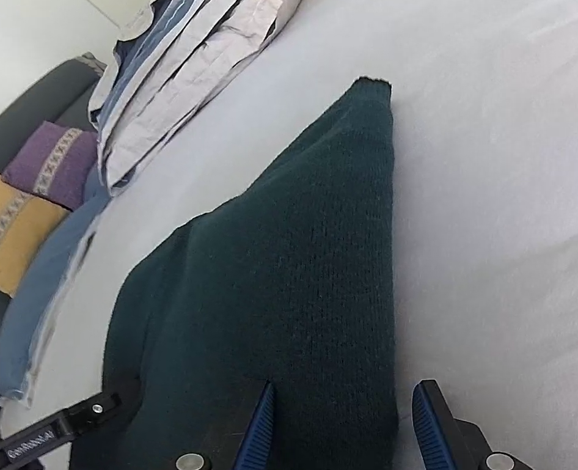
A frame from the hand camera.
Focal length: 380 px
Input: So is the surface at [357, 415] further from the camera than 20 cm, would you say?
A: Yes B: No
Output: B
Input: Please verify whether the lens is less than 20 cm from the surface at [146, 314].
A: Yes B: No
Output: B
Input: Next, the distance between the surface at [473, 183] and the surface at [496, 96].
A: 7 cm B: 10 cm
Output: A
Input: Distance of the surface at [184, 396] from the lens?
A: 9 cm B: 16 cm C: 28 cm
Output: B
